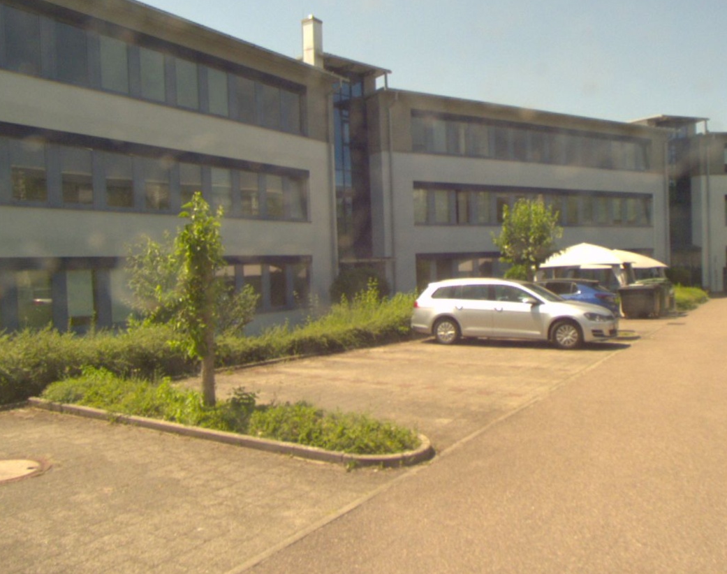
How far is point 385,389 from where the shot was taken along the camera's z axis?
31.4 feet

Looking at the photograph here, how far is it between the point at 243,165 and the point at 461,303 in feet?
34.9

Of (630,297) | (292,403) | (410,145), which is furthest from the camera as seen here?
(410,145)

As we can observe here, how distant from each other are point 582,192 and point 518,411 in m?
28.5

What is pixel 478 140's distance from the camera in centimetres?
3151

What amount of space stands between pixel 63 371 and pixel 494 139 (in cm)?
2604

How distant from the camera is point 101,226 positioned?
17305mm

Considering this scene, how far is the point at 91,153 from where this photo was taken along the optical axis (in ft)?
56.6

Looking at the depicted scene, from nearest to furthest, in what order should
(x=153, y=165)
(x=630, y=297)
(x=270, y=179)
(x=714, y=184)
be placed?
(x=153, y=165), (x=630, y=297), (x=270, y=179), (x=714, y=184)

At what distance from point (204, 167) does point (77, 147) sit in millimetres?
4276

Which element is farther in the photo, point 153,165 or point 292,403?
point 153,165

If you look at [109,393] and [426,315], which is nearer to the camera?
[109,393]

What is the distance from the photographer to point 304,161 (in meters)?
23.9

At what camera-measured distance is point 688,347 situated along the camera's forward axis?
1331cm

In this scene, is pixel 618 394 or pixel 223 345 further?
pixel 223 345

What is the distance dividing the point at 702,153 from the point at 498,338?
106 feet

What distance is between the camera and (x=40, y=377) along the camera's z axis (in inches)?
318

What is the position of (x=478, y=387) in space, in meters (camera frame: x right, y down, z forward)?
(1.75, 1.51, 9.54)

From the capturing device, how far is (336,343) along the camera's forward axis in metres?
13.1

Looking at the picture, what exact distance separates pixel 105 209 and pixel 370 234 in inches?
508

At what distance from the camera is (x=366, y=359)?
12.8m

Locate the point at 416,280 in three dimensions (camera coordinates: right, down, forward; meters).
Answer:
(2.45, -0.30, 28.23)

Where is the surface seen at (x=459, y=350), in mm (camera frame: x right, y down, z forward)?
(2181, 1405, 14020)
